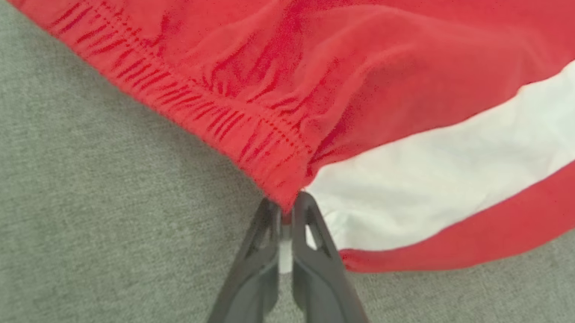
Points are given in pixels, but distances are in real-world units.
[INFO] measured distance pixel (561, 185) to pixel (461, 179): 6.2cm
[INFO] pixel (470, 284) observed depth: 14.1cm
[INFO] Euclidean pixel (196, 0)–pixel (461, 147): 11.7cm
